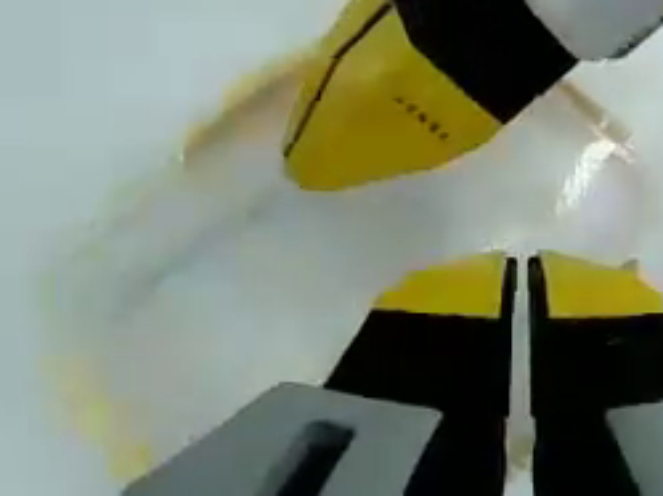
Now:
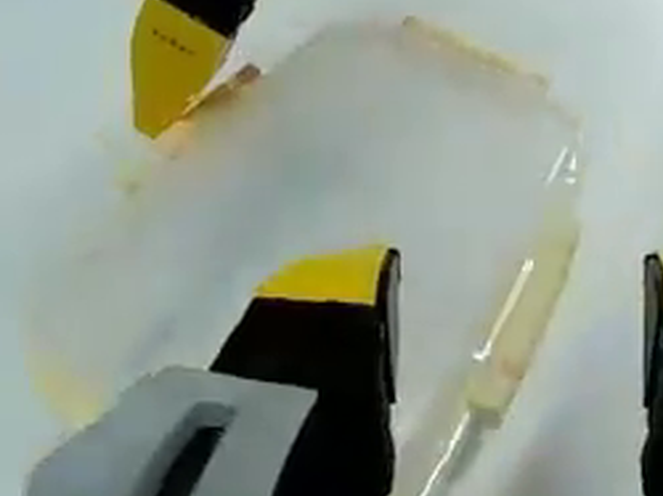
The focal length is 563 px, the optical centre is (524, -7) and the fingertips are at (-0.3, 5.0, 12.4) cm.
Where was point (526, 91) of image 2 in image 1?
[603, 139]
